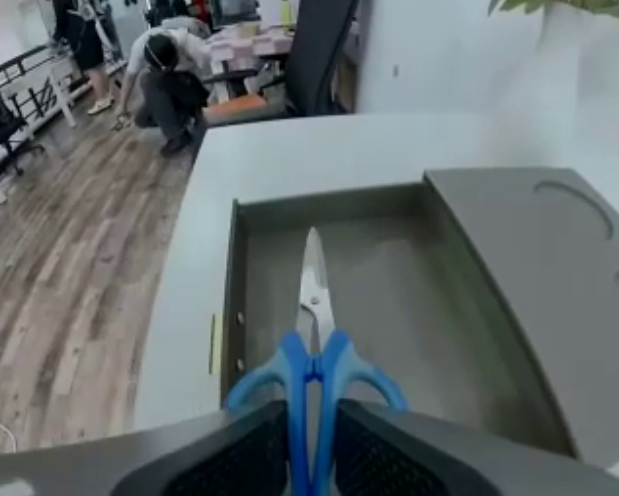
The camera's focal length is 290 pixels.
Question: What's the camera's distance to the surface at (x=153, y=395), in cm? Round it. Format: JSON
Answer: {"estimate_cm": 18}

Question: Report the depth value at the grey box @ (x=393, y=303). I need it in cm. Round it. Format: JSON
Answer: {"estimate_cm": 22}

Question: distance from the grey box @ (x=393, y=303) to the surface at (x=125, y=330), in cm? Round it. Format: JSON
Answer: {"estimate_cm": 123}

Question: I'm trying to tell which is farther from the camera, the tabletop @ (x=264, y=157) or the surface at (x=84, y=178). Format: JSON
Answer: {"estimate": "surface at (x=84, y=178)"}

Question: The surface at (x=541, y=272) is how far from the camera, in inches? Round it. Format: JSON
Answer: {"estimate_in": 6}

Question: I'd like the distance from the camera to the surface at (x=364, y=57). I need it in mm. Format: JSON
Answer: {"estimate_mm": 916}

